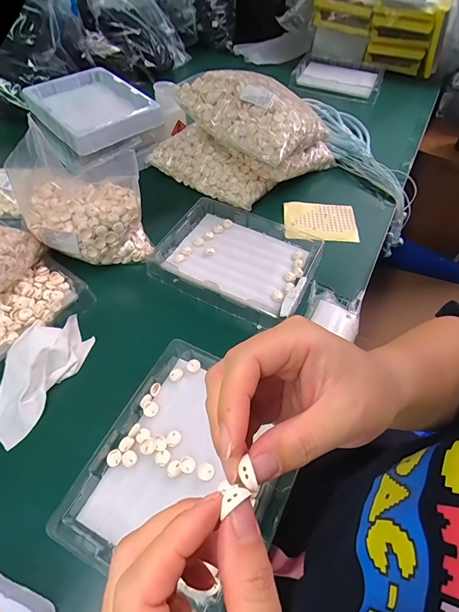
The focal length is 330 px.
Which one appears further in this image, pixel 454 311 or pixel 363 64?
pixel 363 64

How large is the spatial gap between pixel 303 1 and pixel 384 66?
12.67 inches

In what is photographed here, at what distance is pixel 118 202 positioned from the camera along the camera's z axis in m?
0.480

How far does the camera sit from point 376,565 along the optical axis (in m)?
0.233

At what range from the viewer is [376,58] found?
37.96 inches

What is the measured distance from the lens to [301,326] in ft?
0.562

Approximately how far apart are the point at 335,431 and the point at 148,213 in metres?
0.686

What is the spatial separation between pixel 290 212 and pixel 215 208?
13.4 centimetres

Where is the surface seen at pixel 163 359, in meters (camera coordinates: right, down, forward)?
(-0.077, 0.063, 0.393)

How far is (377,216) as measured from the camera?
1.970 ft

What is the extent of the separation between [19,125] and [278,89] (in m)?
0.624

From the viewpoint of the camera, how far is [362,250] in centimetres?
54.6

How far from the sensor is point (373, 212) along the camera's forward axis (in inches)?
23.76

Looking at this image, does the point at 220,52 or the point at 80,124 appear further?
the point at 220,52

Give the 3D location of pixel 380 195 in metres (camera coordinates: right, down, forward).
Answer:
(0.285, -0.208, 0.632)

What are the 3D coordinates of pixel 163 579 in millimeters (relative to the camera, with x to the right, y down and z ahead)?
(-22, 91, 112)

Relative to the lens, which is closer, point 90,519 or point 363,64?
point 90,519

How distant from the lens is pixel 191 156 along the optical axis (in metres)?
0.623

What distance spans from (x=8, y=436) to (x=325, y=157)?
673 millimetres

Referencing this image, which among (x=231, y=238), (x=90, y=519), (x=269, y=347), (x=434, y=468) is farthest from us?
(x=231, y=238)

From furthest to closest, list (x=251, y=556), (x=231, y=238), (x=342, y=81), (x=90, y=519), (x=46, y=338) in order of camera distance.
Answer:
(x=342, y=81) → (x=231, y=238) → (x=46, y=338) → (x=90, y=519) → (x=251, y=556)

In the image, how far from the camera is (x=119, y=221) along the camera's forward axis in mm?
470

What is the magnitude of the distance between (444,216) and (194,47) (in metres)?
0.933
